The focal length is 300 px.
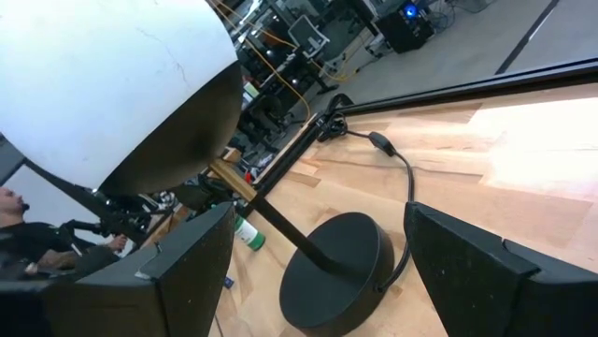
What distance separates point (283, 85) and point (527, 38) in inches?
113.18

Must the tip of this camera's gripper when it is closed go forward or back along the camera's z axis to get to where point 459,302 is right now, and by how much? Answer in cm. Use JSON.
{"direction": "back", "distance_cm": 2.6}

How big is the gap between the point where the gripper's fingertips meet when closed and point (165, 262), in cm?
6.0

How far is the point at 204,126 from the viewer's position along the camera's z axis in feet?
0.862

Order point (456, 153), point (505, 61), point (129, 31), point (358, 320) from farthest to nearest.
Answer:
point (505, 61), point (456, 153), point (358, 320), point (129, 31)

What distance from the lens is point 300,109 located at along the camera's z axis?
15.668 ft

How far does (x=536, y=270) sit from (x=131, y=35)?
25.8 centimetres

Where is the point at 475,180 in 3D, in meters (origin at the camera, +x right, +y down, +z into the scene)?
(0.186, 0.011, 0.317)

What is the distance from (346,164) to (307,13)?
4442 millimetres

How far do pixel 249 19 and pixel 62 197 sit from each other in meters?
3.063

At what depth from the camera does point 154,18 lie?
0.753 ft

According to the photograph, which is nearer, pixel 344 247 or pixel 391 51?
pixel 344 247

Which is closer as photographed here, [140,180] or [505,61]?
[140,180]

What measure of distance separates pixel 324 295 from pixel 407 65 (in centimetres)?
353.3

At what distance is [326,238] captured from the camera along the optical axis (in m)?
0.394

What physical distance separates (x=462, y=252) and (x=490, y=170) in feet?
0.905

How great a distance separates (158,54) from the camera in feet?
0.747

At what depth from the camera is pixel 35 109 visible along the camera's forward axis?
196 mm

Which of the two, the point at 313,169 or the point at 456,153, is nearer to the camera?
the point at 456,153

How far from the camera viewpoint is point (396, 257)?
322 mm

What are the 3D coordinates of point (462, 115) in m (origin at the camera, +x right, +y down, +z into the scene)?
(0.223, -0.073, 0.408)

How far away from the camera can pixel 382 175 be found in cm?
45.1

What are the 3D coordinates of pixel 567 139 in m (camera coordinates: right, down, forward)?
(0.242, -0.026, 0.270)

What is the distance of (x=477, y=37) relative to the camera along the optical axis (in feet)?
8.522

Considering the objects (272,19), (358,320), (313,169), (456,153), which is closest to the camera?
(358,320)

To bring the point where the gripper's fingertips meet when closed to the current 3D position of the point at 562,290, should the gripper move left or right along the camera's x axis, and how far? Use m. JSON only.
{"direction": "right", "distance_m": 0.039}

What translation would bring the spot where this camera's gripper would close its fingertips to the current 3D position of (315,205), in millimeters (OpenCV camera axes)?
(20, 45, 433)
